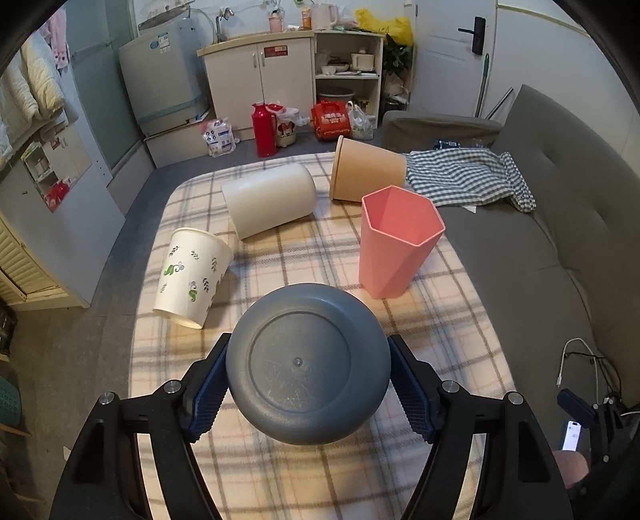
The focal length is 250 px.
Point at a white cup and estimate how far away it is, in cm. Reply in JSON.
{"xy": [272, 206], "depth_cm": 26.0}
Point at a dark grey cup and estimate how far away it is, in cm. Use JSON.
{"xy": [308, 362], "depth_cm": 8.4}
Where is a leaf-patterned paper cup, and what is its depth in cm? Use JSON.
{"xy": [192, 276], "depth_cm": 20.1}
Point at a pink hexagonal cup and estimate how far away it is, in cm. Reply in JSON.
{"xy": [396, 244], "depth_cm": 16.6}
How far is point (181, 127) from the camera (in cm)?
131.2
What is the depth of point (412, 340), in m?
0.214
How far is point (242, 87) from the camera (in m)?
1.249
